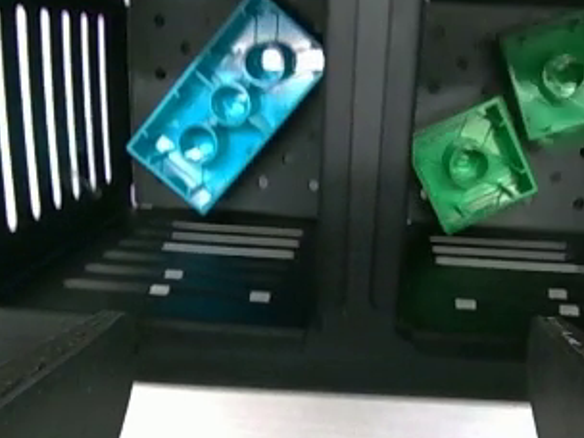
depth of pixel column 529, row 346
15.3 cm
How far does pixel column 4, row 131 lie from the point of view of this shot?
17.8 cm
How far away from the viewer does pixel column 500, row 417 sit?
29.5 cm
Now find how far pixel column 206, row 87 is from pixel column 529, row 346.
13.3 cm
